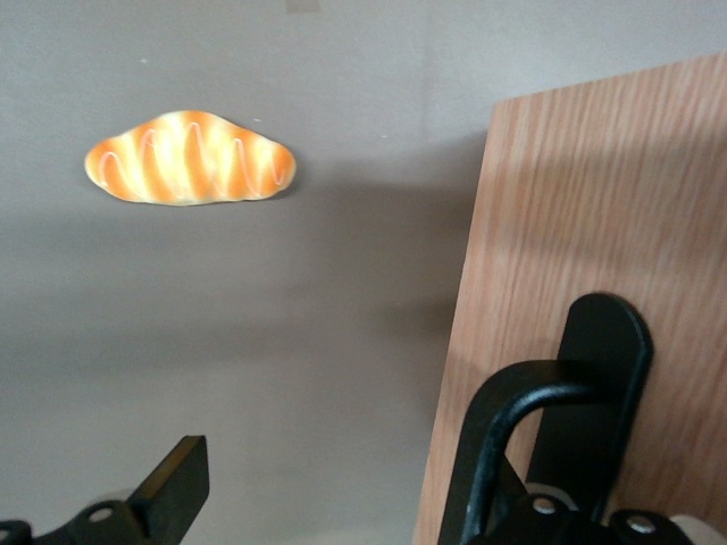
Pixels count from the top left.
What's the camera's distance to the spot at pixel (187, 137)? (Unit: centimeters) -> Around 28.5 cm.
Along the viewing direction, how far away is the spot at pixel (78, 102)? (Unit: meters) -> The spot at pixel (78, 102) sits about 0.299 m away.
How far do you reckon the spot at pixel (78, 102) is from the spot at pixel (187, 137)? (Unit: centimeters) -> About 8.6 cm apart.
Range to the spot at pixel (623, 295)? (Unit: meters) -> Somewhere near 0.136 m.
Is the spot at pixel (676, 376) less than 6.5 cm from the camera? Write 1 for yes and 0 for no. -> 0
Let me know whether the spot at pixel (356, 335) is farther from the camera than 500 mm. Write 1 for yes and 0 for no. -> 0
